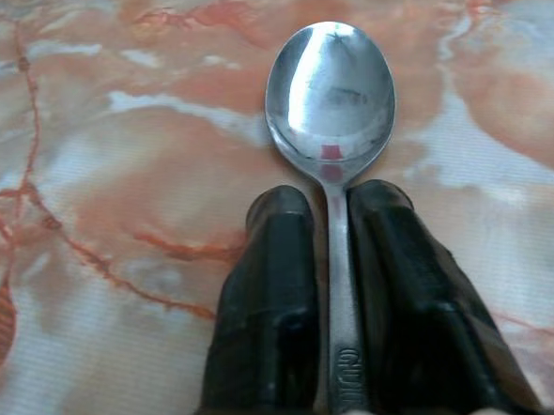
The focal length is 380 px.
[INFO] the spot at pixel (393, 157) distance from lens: 11.8 centimetres
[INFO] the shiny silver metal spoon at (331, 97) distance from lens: 12.9 centimetres
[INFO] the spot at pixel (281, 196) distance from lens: 10.3 centimetres
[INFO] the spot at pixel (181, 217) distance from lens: 11.4 centimetres
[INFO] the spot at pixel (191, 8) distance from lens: 19.1 centimetres
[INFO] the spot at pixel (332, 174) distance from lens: 11.7 centimetres
